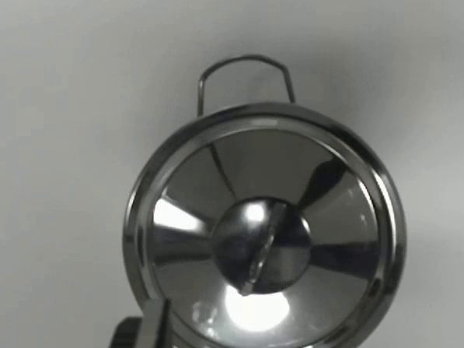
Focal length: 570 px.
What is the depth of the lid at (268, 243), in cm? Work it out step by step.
Real span: about 10.1 cm
Edge pixels: (160, 144), (369, 335)
Span in the image = sqrt((369 - 160)^2 + (335 - 144)^2) = 283 px
Depth = focal length * real span / span in the image = 570 * 10.1 / 283 = 20.3 cm
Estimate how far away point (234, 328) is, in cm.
21.1
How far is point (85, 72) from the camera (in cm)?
26.5
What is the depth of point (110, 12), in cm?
26.0
